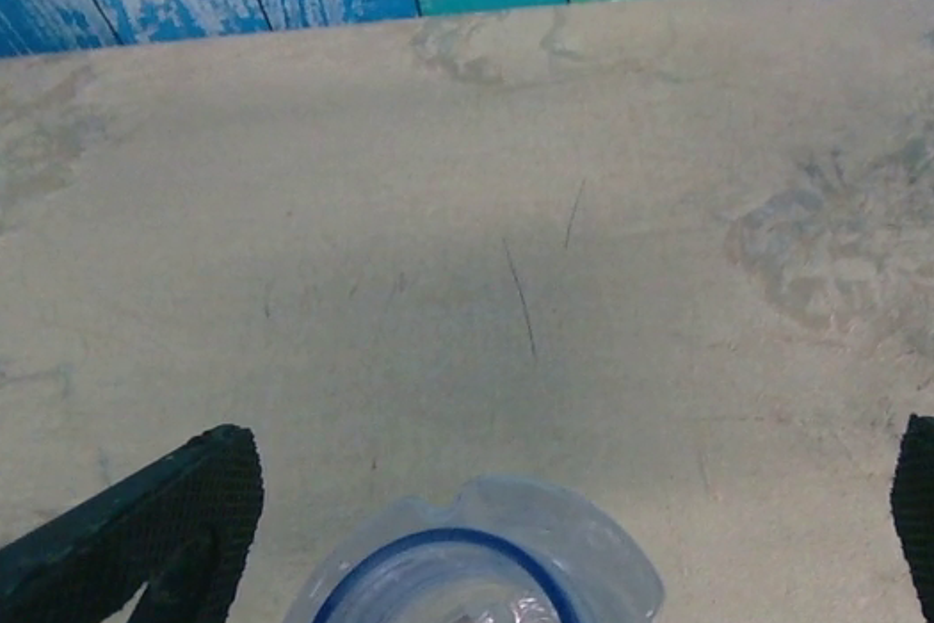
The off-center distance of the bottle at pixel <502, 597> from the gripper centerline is 0.8 centimetres to the left.
